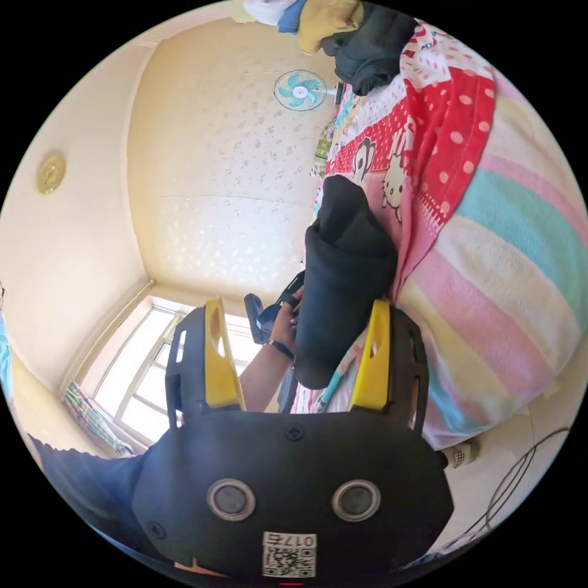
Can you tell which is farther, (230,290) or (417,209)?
(230,290)

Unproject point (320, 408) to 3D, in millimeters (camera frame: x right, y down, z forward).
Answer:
(44, 180, 251)

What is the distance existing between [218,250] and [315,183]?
4.578 feet

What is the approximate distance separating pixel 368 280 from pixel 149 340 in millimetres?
2895

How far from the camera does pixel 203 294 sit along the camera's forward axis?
2.44m

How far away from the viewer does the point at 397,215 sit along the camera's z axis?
0.14m

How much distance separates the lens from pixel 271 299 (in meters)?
2.37

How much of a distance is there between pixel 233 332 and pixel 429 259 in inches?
97.30

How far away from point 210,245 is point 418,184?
228.5cm

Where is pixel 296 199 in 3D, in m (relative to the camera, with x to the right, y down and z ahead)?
(0.021, -1.017, 1.573)

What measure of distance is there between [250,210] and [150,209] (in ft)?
4.84

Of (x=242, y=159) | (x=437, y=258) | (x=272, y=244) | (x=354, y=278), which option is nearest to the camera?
(x=437, y=258)

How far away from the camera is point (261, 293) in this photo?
2342 mm

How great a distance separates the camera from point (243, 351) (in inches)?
85.86

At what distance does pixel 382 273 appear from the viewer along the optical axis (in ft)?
0.45

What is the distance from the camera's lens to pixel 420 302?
0.11m

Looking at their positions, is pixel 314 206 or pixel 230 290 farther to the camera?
pixel 230 290

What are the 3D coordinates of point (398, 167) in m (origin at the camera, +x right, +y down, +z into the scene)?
(0.114, -0.145, 0.133)

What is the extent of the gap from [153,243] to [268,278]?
72.99 inches

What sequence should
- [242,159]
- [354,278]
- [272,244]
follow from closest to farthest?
[354,278], [242,159], [272,244]

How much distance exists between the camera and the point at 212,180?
146.6cm

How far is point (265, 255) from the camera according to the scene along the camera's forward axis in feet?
6.63

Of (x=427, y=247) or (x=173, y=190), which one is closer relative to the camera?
(x=427, y=247)
